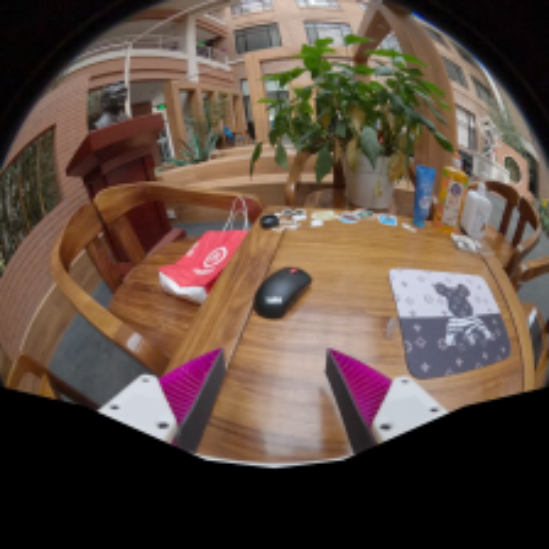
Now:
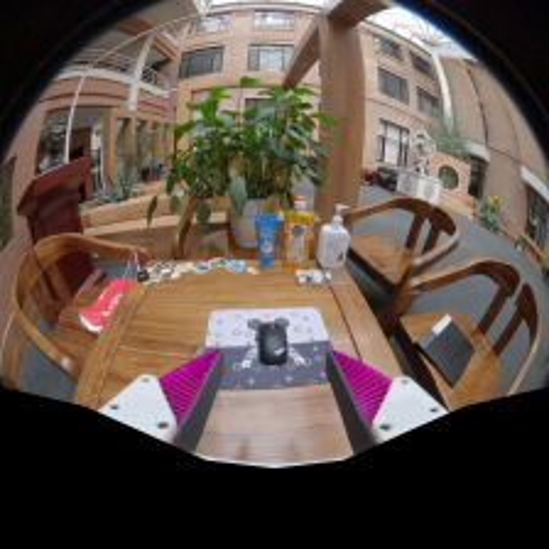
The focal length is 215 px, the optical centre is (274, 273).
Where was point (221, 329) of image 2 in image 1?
[410, 294]
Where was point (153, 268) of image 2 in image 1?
[280, 214]
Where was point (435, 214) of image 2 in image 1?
[522, 204]
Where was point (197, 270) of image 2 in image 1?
[343, 220]
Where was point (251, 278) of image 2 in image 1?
[411, 235]
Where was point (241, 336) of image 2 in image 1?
[434, 304]
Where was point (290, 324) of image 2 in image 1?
[471, 293]
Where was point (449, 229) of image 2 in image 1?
[533, 221]
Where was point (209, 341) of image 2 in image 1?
[402, 310]
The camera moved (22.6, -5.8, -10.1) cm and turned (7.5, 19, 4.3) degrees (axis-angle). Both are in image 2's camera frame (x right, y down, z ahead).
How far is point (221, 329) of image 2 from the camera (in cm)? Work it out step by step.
In image 1: (410, 294)
Lens distortion: too large to triangulate
Depth ≈ 43.9 cm
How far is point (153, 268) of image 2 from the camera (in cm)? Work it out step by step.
In image 1: (280, 214)
Lens distortion: too large to triangulate
Depth ≈ 62.8 cm
